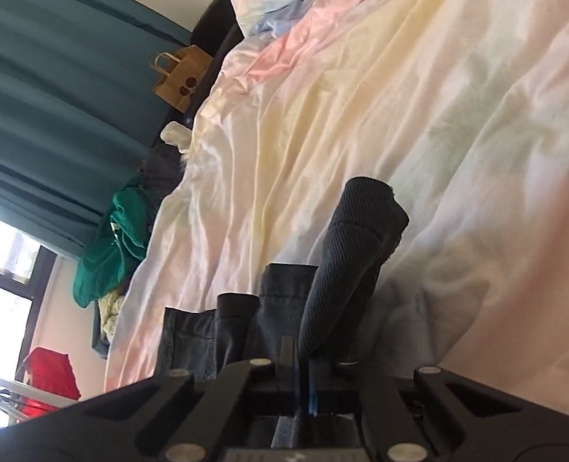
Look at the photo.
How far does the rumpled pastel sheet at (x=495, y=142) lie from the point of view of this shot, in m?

0.195 meters

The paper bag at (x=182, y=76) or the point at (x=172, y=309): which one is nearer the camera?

The point at (x=172, y=309)

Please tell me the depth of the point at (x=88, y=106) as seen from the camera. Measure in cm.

154.0 centimeters

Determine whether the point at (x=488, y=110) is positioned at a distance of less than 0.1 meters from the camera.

No

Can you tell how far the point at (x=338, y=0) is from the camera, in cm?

49.2 centimeters

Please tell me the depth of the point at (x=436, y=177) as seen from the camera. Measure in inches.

9.3 inches

